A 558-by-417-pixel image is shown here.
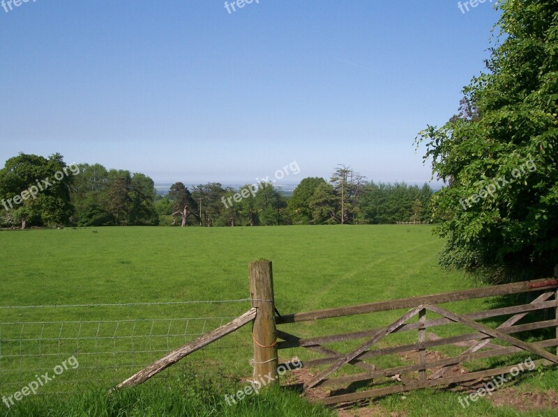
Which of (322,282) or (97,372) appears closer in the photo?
(97,372)

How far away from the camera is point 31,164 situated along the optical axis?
75.1 metres

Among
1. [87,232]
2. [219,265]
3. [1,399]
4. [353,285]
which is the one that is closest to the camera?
[1,399]

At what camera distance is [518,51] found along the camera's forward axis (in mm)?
11016

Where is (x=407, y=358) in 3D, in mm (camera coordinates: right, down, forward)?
(3230, 3764, 11188)

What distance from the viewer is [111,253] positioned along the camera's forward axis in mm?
37625

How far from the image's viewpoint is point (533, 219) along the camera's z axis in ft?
31.0

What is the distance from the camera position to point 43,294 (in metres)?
21.4

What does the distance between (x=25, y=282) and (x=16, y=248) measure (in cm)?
1834

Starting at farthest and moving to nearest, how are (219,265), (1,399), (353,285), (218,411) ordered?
(219,265), (353,285), (1,399), (218,411)

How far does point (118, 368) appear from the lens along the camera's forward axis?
446 inches

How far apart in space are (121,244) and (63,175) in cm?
3777

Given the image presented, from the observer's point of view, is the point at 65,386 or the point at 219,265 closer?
the point at 65,386

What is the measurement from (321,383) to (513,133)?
7344 mm

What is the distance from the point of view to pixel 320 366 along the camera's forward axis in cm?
1083

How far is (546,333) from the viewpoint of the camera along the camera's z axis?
41.2 ft

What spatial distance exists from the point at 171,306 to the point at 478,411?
14.6m

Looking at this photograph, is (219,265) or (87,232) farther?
(87,232)

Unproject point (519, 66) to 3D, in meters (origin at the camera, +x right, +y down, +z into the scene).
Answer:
(6.09, -3.60, 11.29)

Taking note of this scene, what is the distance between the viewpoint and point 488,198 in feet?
31.5

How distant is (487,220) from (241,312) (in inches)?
453

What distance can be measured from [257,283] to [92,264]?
27.4 metres

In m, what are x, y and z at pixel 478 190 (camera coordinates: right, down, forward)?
(4.20, -0.38, 9.37)
